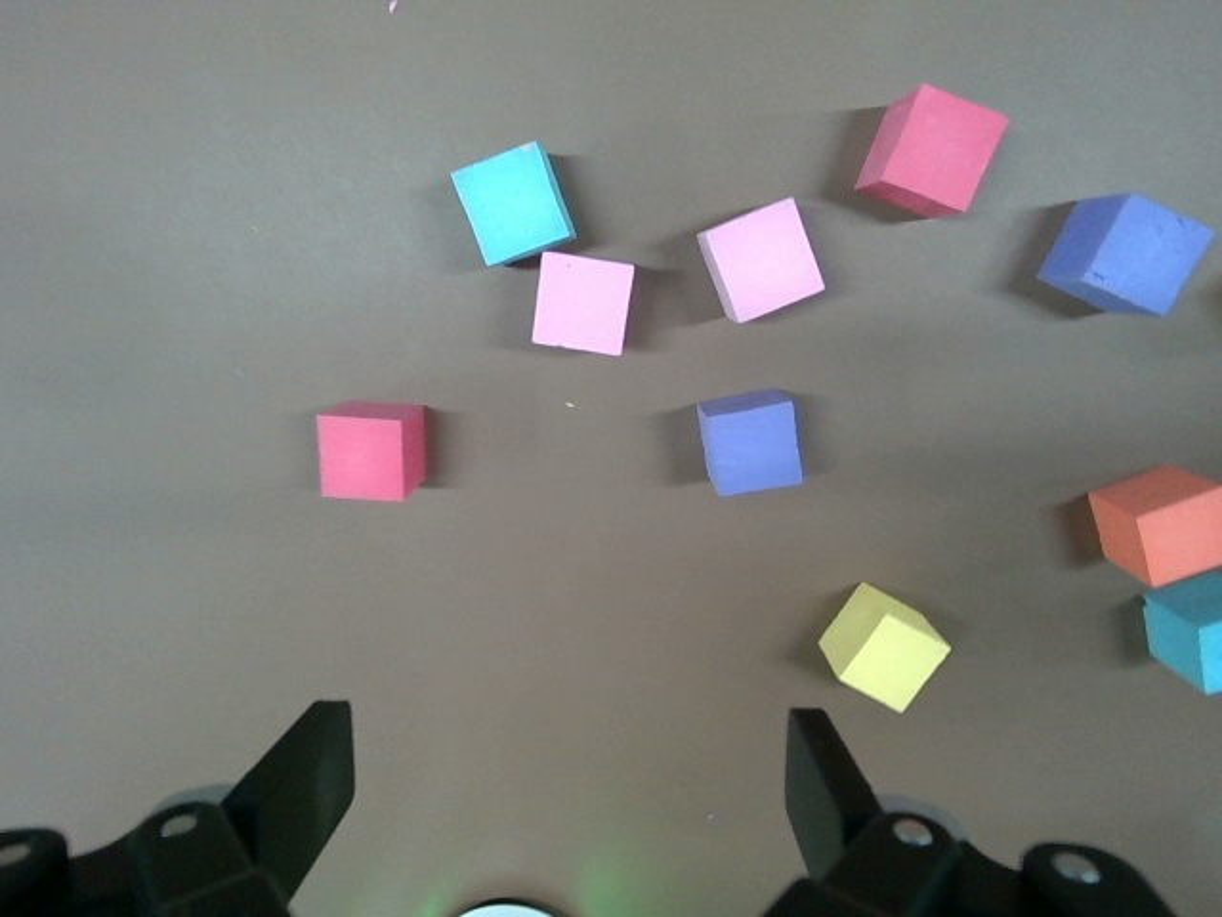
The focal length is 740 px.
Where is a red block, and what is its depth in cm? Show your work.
Pixel: (373, 453)
Endpoints: (317, 451), (426, 451)
Span in the image = 426 − 317 = 109 px
Real span ≈ 7.7 cm
Distance = focal length × real span / span in the image = 740 × 7.7 / 109 = 52.3 cm
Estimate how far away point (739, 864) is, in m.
0.670
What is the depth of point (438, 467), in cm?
57.6
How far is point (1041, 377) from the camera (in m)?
0.552
